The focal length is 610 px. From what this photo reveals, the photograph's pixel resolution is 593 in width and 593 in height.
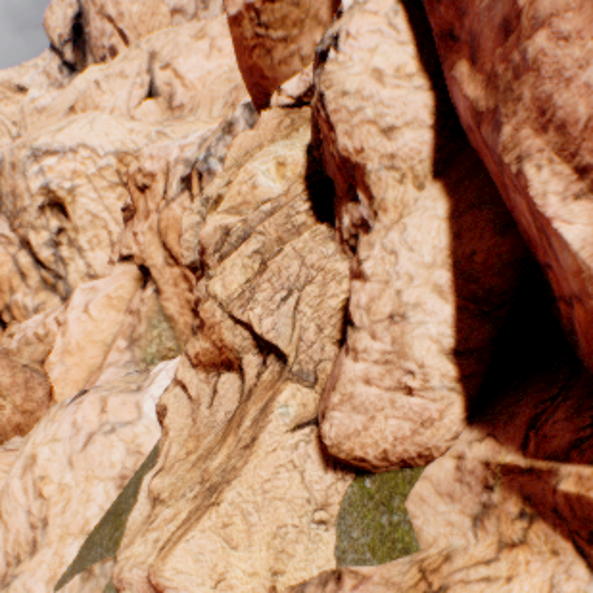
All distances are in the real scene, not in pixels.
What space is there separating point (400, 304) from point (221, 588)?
3.67m

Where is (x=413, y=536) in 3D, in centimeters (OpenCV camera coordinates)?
(107, 221, 540)

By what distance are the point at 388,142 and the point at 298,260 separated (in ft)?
5.56

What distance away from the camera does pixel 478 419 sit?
208 inches

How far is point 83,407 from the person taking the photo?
12275 mm

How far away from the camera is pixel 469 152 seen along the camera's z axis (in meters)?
5.89

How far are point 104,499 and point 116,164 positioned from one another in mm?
36506

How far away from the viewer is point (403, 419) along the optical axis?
555cm

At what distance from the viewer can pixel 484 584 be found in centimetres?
439

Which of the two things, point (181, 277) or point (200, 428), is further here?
point (181, 277)

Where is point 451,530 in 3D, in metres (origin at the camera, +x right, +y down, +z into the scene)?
(1.33, 2.02, 5.08)

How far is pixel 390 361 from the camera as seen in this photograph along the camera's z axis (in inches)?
221

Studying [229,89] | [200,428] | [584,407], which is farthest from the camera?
[229,89]

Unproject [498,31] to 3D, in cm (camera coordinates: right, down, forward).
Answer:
(145, -187, 498)

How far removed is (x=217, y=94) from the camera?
169ft

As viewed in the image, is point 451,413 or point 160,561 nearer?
point 451,413

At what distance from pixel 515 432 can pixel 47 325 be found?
3268 centimetres

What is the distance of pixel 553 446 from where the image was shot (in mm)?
4427

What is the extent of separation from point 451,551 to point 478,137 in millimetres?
3373

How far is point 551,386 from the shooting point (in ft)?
16.0

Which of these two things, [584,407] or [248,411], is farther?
[248,411]

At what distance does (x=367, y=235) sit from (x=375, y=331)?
1.26 meters

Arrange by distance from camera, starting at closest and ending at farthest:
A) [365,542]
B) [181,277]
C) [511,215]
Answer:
[511,215] < [365,542] < [181,277]
